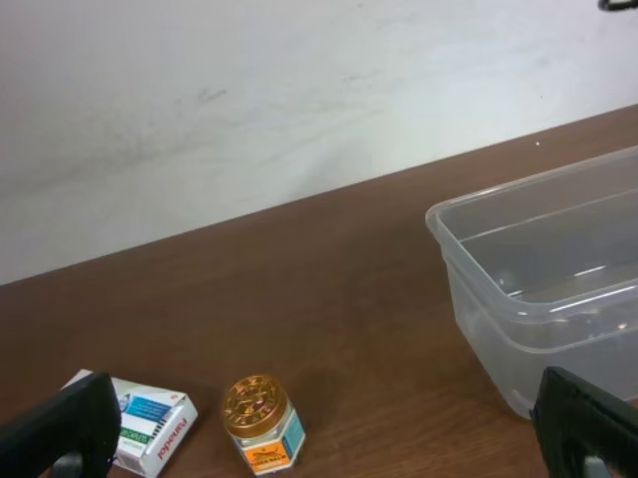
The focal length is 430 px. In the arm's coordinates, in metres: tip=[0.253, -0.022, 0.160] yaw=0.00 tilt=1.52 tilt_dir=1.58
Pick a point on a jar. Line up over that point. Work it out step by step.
Jar: pixel (263, 425)
Spot straight below the gripper: below the picture
Gap right in the picture ≈ -0.069 m
Gap up in the picture ≈ 0.100 m
Picture right, in the arm's axes = (cos(yaw), sin(yaw)) = (cos(0.00), sin(0.00)) = (1.000, 0.000)
Picture up, in the arm's axes = (-sin(yaw), cos(yaw)) = (0.000, 1.000)
Move = gap right × picture right + gap up × picture up = -0.069 × (1.000, 0.000) + 0.100 × (0.000, 1.000) = (-0.069, 0.100) m
Goal = tip + move = (0.253, -0.022) + (-0.069, 0.100) = (0.184, 0.078) m
Length of the move = √((-0.069)² + 0.100²) = 0.121 m
Lined up to begin with (within 0.02 m)? 0.121 ≥ 0.02, so no
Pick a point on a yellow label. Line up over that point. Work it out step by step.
Yellow label: pixel (269, 457)
Spot straight below the gripper: below the picture
Gap right in the picture ≈ -0.074 m
Gap up in the picture ≈ 0.098 m
Picture right, in the arm's axes = (cos(yaw), sin(yaw)) = (cos(0.00), sin(0.00)) = (1.000, 0.000)
Picture up, in the arm's axes = (-sin(yaw), cos(yaw)) = (0.000, 1.000)
Move = gap right × picture right + gap up × picture up = -0.074 × (1.000, 0.000) + 0.098 × (0.000, 1.000) = (-0.074, 0.098) m
Goal = tip + move = (0.253, -0.022) + (-0.074, 0.098) = (0.179, 0.076) m
Length of the move = √((-0.074)² + 0.098²) = 0.123 m
Lined up to begin with (within 0.02 m)? 0.123 ≥ 0.02, so no
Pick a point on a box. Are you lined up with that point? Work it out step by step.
Box: pixel (157, 409)
Spot straight below the gripper: below the picture
Gap right in the picture ≈ -0.158 m
Gap up in the picture ≈ 0.139 m
Picture right, in the arm's axes = (cos(yaw), sin(yaw)) = (cos(0.00), sin(0.00)) = (1.000, 0.000)
Picture up, in the arm's axes = (-sin(yaw), cos(yaw)) = (0.000, 1.000)
Move = gap right × picture right + gap up × picture up = -0.158 × (1.000, 0.000) + 0.139 × (0.000, 1.000) = (-0.158, 0.139) m
Goal = tip + move = (0.253, -0.022) + (-0.158, 0.139) = (0.095, 0.117) m
Length of the move = √((-0.158)² + 0.139²) = 0.210 m
Lined up (within 0.02 m)? 0.210 ≥ 0.02, so no
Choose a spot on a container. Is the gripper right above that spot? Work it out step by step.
Container: pixel (600, 251)
Spot straight below the gripper: below the picture
Gap right in the picture ≈ 0.190 m
Gap up in the picture ≈ 0.233 m
Picture right, in the arm's axes = (cos(yaw), sin(yaw)) = (cos(0.00), sin(0.00)) = (1.000, 0.000)
Picture up, in the arm's axes = (-sin(yaw), cos(yaw)) = (0.000, 1.000)
Move = gap right × picture right + gap up × picture up = 0.190 × (1.000, 0.000) + 0.233 × (0.000, 1.000) = (0.190, 0.233) m
Goal = tip + move = (0.253, -0.022) + (0.190, 0.233) = (0.443, 0.211) m
Length of the move = √(0.190² + 0.233²) = 0.301 m
Lined up (within 0.02 m)? 0.301 ≥ 0.02, so no
